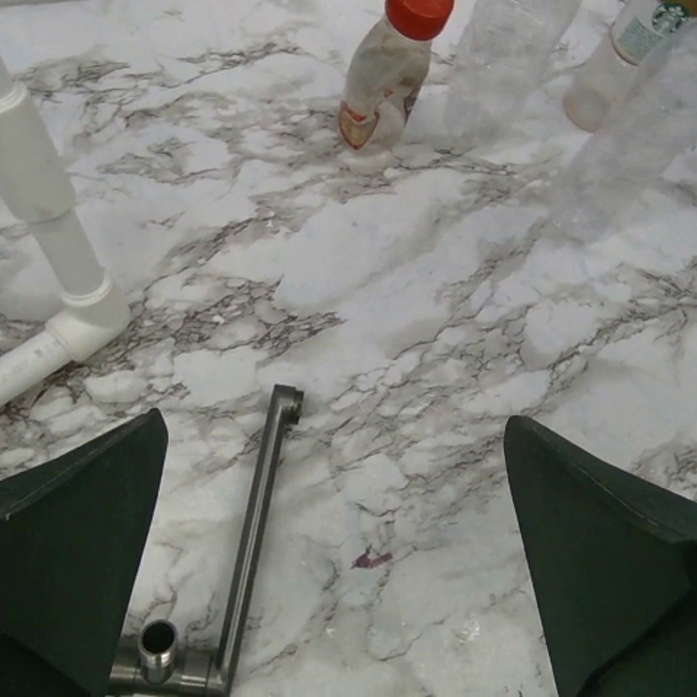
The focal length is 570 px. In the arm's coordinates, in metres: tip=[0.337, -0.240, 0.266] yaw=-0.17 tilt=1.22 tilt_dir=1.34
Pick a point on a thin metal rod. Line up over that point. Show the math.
Thin metal rod: pixel (286, 402)
Going straight down, the gripper lands at: (288, 505)
Offset right in the picture ≈ -0.006 m
Offset up in the picture ≈ 0.063 m
Picture right, in the arm's axes = (cos(yaw), sin(yaw)) = (cos(-0.17), sin(-0.17)) = (0.986, -0.169)
Picture up, in the arm's axes = (-sin(yaw), cos(yaw)) = (0.169, 0.986)
Move = offset right · picture right + offset up · picture up = -0.006 · (0.986, -0.169) + 0.063 · (0.169, 0.986) = (0.005, 0.063) m
New position = tip + move = (0.337, -0.240) + (0.005, 0.063) = (0.342, -0.177) m
Distance to move = √(0.005² + 0.063²) = 0.063 m
Already lined up (within 0.02 m)? 0.063 ≥ 0.02, so no
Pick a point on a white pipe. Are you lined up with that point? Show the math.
White pipe: pixel (22, 369)
Going straight down, the gripper lands at: (288, 505)
Offset right in the picture ≈ -0.169 m
Offset up in the picture ≈ 0.075 m
Picture right, in the arm's axes = (cos(yaw), sin(yaw)) = (cos(-0.17), sin(-0.17)) = (0.986, -0.169)
Picture up, in the arm's axes = (-sin(yaw), cos(yaw)) = (0.169, 0.986)
Move = offset right · picture right + offset up · picture up = -0.169 · (0.986, -0.169) + 0.075 · (0.169, 0.986) = (-0.154, 0.103) m
New position = tip + move = (0.337, -0.240) + (-0.154, 0.103) = (0.183, -0.137) m
Distance to move = √((-0.154)² + 0.103²) = 0.185 m
Lined up (within 0.02 m)? 0.185 ≥ 0.02, so no
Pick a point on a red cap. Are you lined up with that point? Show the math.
Red cap: pixel (418, 21)
Going straight down, the gripper lands at: (288, 505)
Offset right in the picture ≈ 0.059 m
Offset up in the picture ≈ 0.272 m
Picture right, in the arm's axes = (cos(yaw), sin(yaw)) = (cos(-0.17), sin(-0.17)) = (0.986, -0.169)
Picture up, in the arm's axes = (-sin(yaw), cos(yaw)) = (0.169, 0.986)
Move = offset right · picture right + offset up · picture up = 0.059 · (0.986, -0.169) + 0.272 · (0.169, 0.986) = (0.104, 0.258) m
New position = tip + move = (0.337, -0.240) + (0.104, 0.258) = (0.441, 0.018) m
Distance to move = √(0.104² + 0.258²) = 0.278 m
Lined up (within 0.02 m)? 0.278 ≥ 0.02, so no
